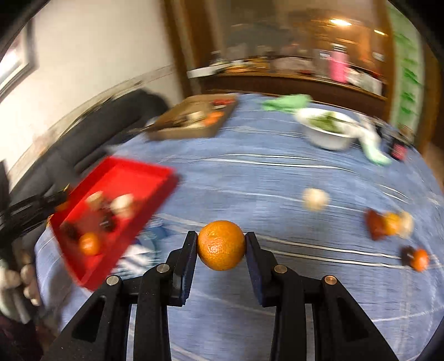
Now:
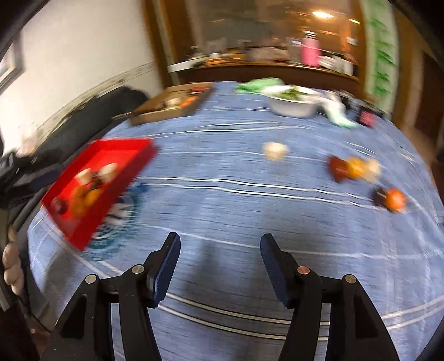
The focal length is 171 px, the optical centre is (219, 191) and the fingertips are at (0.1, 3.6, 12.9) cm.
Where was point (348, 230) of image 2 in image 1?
[375, 295]
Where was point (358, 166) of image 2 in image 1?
[394, 223]
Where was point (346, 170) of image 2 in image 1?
[383, 229]
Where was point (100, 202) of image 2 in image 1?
[114, 241]
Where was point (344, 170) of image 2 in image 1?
[381, 230]
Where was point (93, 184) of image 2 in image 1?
[107, 216]
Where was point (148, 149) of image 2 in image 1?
[169, 179]
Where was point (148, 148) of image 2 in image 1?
[169, 179]
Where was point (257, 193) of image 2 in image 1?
[295, 254]
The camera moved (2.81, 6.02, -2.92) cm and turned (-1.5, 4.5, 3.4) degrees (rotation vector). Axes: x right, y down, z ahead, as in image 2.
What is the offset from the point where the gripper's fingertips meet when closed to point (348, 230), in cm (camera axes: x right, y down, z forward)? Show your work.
Same point in image 1: (375, 295)
Lens distortion: too large to triangulate
Depth by eye: about 14.7 cm
Right of the camera: about 14.4 cm
Down from the camera: about 4.3 cm
Offset = (right, down, depth) - fingertips = (14.4, 4.3, 14.7) - (0.1, 3.6, 12.9) = (14.3, 0.7, 1.8) cm
Would closing now pinch that exact spot? no
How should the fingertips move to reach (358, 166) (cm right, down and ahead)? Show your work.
Same point in image 1: (394, 223)
Lens distortion: too large to triangulate
Depth by eye: about 17.8 cm
Right of the camera: about 19.4 cm
Down from the camera: about -3.5 cm
Offset = (right, down, depth) - fingertips = (19.4, -3.5, 17.8) - (0.1, 3.6, 12.9) = (19.3, -7.1, 4.9) cm
Would closing now pinch that exact spot? no
